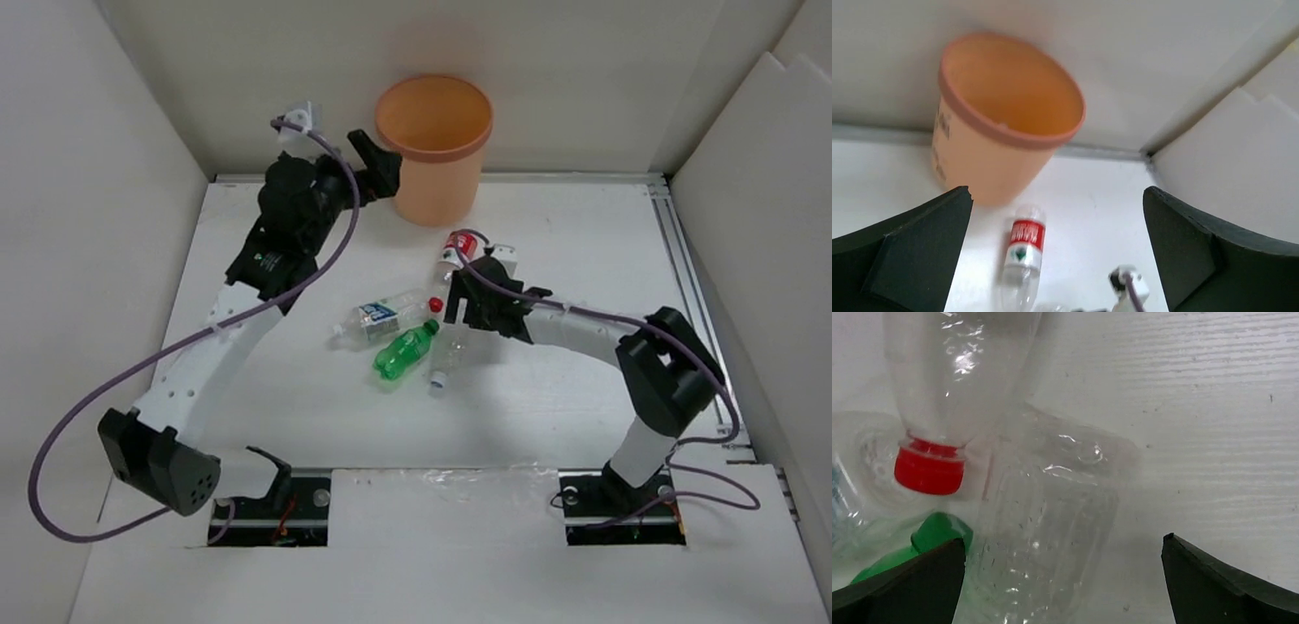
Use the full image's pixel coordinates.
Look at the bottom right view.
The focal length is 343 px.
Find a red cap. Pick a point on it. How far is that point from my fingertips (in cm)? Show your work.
Where the fingertips would meet: at (1063, 543), depth ≈ 14.9 cm
Red cap: at (927, 468), depth ≈ 15.7 cm
Forward = object depth - fingertip depth = 15.7 - 14.9 = 0.8 cm
Right of the fingertips ≈ -6.3 cm
Down from the fingertips ≈ -3.4 cm
Distance = √(forward² + right² + down²) = √(0.8² + (-6.3)² + (-3.4)²) = 7.2 cm
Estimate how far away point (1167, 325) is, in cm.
15.9
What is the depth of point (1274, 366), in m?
0.153
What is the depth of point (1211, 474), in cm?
16.7
